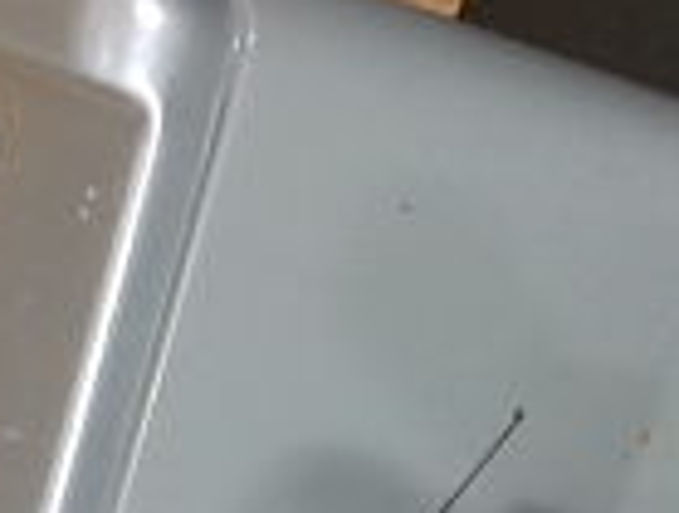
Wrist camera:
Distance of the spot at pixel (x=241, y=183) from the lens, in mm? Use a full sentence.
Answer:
The camera sees the spot at pixel (x=241, y=183) at a depth of 201mm.
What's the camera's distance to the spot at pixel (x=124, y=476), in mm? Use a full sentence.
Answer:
The spot at pixel (x=124, y=476) sits 204mm from the camera.
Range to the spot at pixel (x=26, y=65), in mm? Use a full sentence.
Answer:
The camera sees the spot at pixel (x=26, y=65) at a depth of 195mm.
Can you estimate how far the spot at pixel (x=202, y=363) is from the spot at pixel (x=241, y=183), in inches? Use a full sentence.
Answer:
The distance from the spot at pixel (x=241, y=183) to the spot at pixel (x=202, y=363) is 1.0in.
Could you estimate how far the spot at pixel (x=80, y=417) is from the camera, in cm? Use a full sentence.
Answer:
The spot at pixel (x=80, y=417) appears at a camera distance of 19.8cm.
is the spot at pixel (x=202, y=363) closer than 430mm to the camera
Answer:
Yes.
